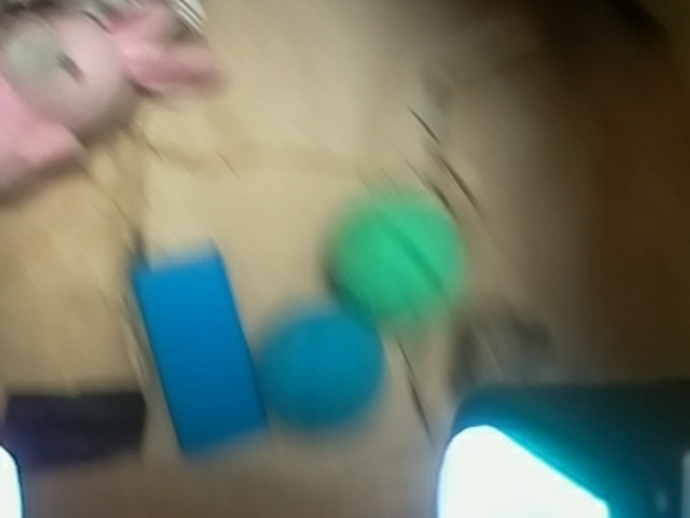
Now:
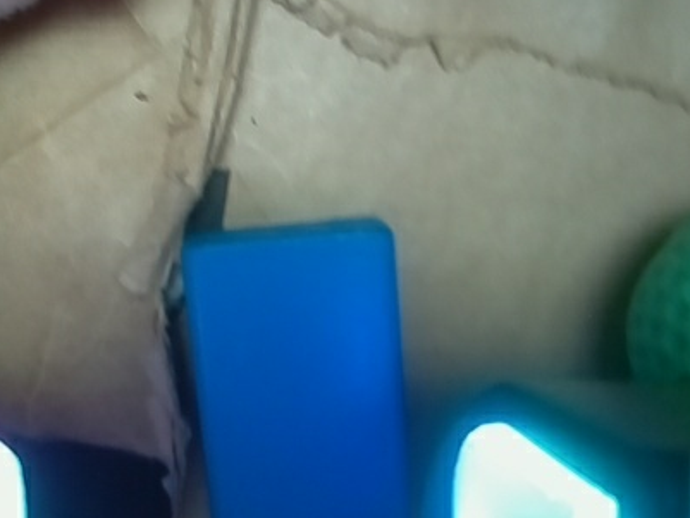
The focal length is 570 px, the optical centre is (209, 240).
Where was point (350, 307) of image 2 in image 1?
[208, 285]
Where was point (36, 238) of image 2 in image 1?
[56, 286]
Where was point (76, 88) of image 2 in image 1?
[66, 210]
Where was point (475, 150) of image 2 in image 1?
[256, 208]
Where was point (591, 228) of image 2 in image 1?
[316, 233]
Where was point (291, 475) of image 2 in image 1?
[198, 369]
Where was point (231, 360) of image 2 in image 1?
[161, 320]
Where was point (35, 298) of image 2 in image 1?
[59, 317]
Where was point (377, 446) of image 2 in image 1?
[234, 347]
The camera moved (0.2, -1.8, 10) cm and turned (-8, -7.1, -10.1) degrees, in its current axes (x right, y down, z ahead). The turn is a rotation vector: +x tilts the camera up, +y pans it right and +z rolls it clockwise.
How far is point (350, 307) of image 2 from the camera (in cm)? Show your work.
Same point in image 1: (208, 285)
Lens distortion: small
Corrected for the turn = (208, 285) rotated by (8, 7.1, 10.1) degrees = (278, 211)
Disparity in y = 211 - 307 = -96 px
Pixels from centre = 211 - 240 = -29 px
Depth = (focal length · move down - pixels from centre · move ahead) / disparity = (570 · (-1.8) - (-29) · 10) / (-96) = (-1026 - (-290)) / (-96) = -736 / (-96) = 7.7 cm
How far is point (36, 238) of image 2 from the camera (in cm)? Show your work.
Same point in image 1: (56, 286)
Lens distortion: small
Corrected for the turn = (56, 286) rotated by (8, 7.1, 10.1) degrees = (131, 186)
Disparity in x = 131 - 36 = 95 px
Pixels from centre = 131 - 209 = -78 px
Depth = (focal length · move right - pixels from centre · move ahead) / disparity = (570 · 0.2 - (-78) · 10) / 95 = (114 - (-780)) / 95 = 894 / 95 = 9.4 cm
